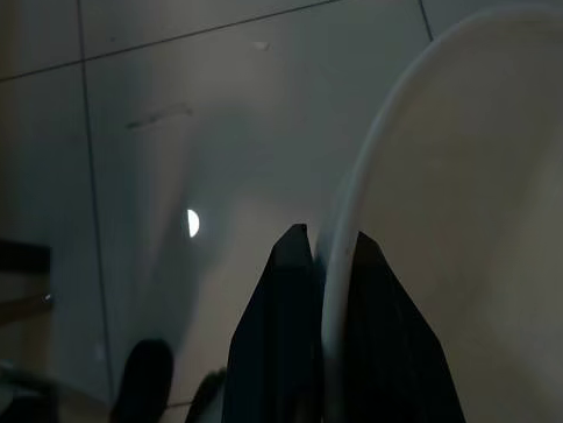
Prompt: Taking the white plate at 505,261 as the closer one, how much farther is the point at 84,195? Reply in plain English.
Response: The point at 84,195 sits 62.0 cm further back.

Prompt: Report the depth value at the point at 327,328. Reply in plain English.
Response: Somewhere near 7.2 cm.

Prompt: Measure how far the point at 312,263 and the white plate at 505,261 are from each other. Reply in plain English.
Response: 9.0 cm or so.

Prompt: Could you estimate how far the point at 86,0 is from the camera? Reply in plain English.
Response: Approximately 84.1 cm.

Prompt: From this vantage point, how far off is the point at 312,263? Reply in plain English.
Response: It's 8.2 cm away.

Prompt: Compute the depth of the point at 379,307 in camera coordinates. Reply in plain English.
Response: The point at 379,307 sits about 7.4 cm away.

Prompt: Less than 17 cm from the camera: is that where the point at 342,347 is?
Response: yes

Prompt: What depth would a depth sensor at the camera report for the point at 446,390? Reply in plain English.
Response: I'd say 6.7 cm.

